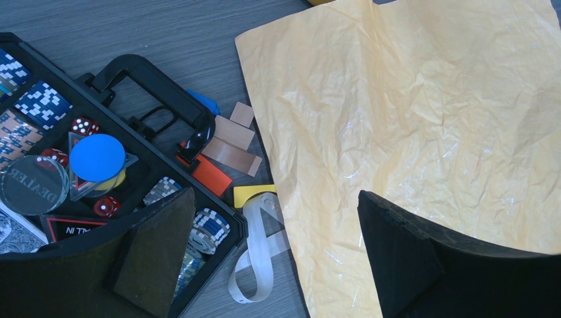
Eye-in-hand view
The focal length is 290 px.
(1) What distance separates the point at (251, 279) from the camera?
Solution: Close to 13.7 in.
(2) Would you say the point at (542, 146) is behind the point at (10, 148), depth-wise, from the camera's view?
Solution: Yep
(3) What's the distance to the point at (241, 238) from the camera position?
Solution: Roughly 12.0 in.
(4) Please give distance of the point at (241, 238) from the point at (542, 146).
Solution: About 17.9 in, straight-line.
(5) Measure the point at (341, 125) to the point at (184, 297), straight line.
Solution: It's about 10.3 in.
